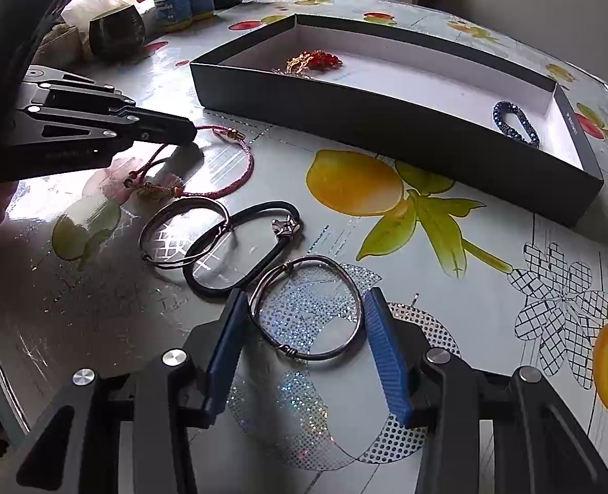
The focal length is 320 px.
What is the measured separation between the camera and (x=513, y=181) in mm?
151

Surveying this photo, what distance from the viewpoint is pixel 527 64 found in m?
0.331

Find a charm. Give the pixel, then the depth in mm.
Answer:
[255,209], 160 mm

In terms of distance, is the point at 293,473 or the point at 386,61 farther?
the point at 386,61

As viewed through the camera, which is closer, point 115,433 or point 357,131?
point 115,433

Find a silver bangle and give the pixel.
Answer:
(307,261)

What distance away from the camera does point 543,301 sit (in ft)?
0.406

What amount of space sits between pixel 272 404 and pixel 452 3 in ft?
5.057

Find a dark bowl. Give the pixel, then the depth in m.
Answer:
(118, 31), 0.305 m

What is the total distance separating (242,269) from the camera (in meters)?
0.142

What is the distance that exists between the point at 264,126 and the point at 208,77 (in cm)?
5.9

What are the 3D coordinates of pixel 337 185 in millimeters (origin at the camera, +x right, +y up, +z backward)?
(19, 34, -173)

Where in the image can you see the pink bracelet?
(241, 174)

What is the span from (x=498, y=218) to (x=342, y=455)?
14.7cm

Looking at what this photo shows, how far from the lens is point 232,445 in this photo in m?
0.097

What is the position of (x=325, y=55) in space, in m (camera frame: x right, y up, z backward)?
(0.020, 0.180, -0.259)

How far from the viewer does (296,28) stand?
0.958ft

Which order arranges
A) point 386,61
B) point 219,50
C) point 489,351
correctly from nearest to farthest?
point 489,351, point 219,50, point 386,61

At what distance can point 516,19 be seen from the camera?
83.1 cm

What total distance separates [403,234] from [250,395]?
0.102 meters

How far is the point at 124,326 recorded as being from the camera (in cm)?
12.4
